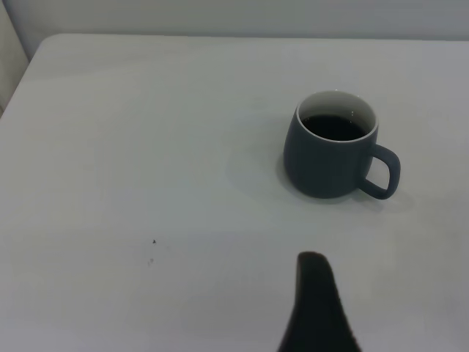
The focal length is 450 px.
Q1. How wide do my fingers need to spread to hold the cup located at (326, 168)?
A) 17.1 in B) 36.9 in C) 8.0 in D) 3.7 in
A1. D) 3.7 in

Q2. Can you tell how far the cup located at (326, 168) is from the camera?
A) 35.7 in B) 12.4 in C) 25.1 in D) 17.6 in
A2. D) 17.6 in

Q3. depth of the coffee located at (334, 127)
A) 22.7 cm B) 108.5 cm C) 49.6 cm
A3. C) 49.6 cm

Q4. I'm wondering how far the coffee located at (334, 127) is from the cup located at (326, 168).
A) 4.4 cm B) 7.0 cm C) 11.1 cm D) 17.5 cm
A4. B) 7.0 cm

